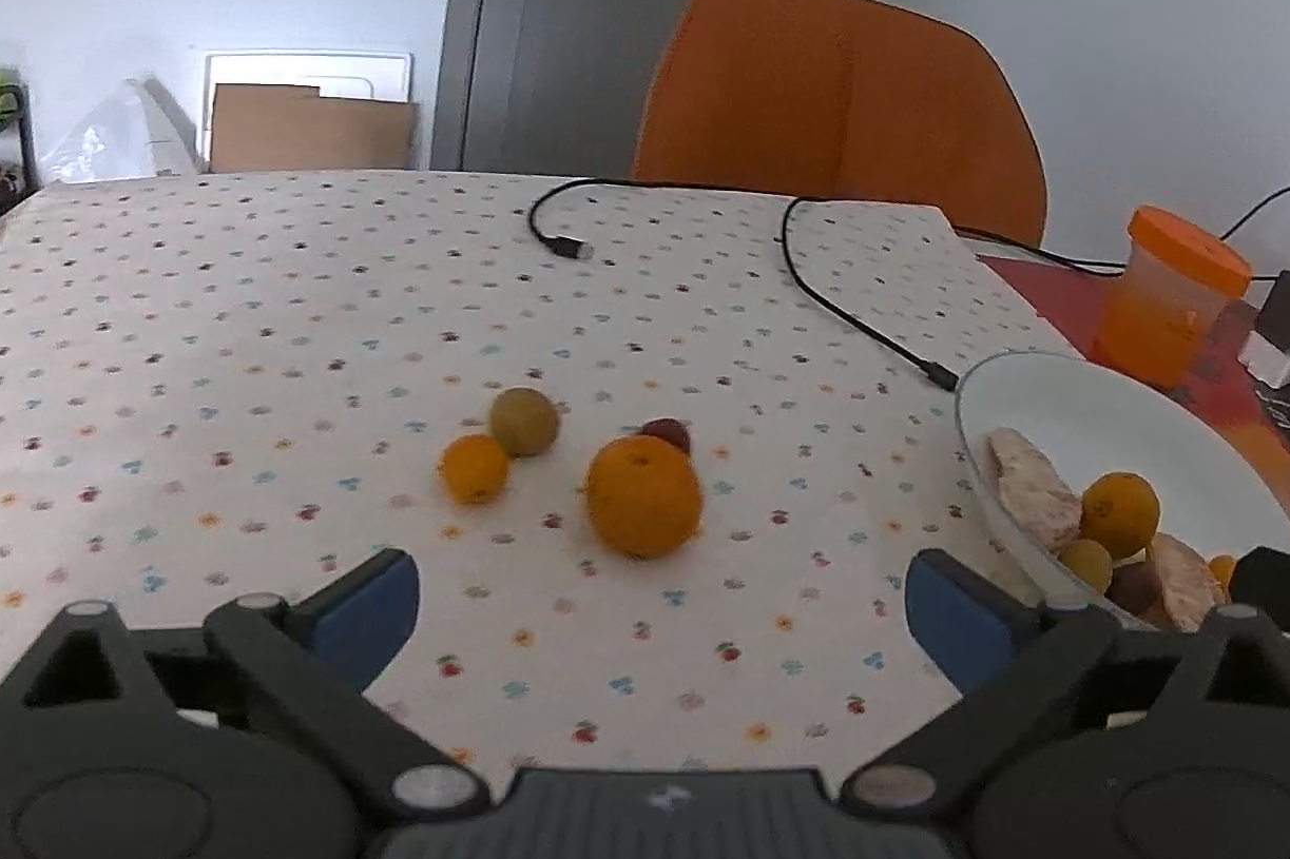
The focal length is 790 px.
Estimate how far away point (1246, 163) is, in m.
0.748
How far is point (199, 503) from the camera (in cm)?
23.7
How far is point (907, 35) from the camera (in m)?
0.766
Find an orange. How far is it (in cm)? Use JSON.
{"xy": [641, 484], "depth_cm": 25.3}
